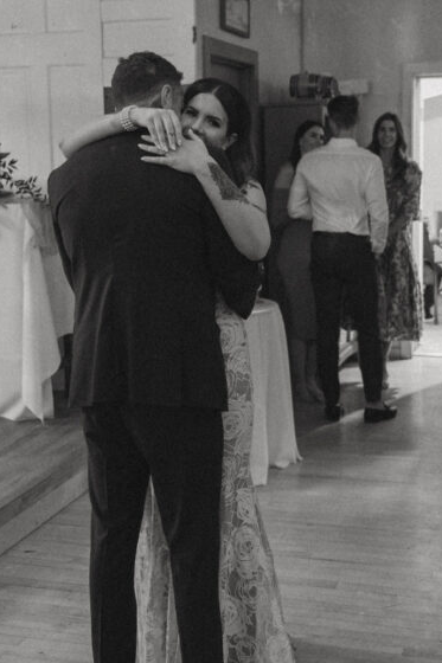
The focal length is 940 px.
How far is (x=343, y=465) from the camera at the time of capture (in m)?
4.26

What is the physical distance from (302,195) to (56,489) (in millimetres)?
2077

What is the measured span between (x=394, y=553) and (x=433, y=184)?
249 inches

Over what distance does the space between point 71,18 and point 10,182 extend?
1179 millimetres

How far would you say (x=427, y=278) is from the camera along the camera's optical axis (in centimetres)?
841

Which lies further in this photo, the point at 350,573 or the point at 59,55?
the point at 59,55

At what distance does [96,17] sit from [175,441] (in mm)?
3703

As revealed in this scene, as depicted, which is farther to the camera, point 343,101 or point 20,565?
point 343,101

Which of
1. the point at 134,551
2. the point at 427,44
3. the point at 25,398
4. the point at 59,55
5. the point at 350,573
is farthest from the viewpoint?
the point at 427,44

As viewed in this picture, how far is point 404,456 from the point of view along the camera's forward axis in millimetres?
4396

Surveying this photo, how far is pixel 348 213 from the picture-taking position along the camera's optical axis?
189 inches

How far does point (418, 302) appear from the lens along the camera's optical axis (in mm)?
5875

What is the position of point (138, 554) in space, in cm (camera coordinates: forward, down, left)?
(242, 56, 21)

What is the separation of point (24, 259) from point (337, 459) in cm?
171

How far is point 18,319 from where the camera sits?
4384mm

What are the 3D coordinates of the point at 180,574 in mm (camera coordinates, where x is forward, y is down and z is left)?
(2126, 536, 88)

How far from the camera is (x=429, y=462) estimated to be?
14.1 ft

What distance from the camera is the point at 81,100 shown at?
5.26 meters

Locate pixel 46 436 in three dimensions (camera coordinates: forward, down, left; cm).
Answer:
(429, 47, 78)

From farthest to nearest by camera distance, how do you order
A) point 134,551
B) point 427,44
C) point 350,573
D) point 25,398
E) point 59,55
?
point 427,44
point 59,55
point 25,398
point 350,573
point 134,551

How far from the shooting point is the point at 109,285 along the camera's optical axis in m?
1.99

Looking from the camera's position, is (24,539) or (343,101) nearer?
(24,539)

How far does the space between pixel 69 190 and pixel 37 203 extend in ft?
8.19
